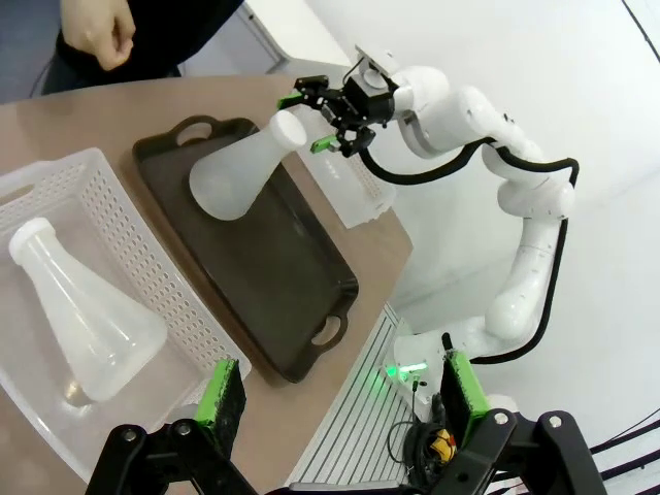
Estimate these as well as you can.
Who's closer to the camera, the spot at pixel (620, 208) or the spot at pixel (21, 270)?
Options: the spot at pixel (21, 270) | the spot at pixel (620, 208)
the spot at pixel (21, 270)
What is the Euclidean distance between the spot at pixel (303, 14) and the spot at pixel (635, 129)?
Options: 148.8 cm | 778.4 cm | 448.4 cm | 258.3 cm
148.8 cm
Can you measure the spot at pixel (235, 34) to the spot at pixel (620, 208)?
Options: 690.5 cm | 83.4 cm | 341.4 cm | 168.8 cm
168.8 cm
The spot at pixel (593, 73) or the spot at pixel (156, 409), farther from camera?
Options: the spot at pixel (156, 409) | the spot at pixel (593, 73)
the spot at pixel (593, 73)
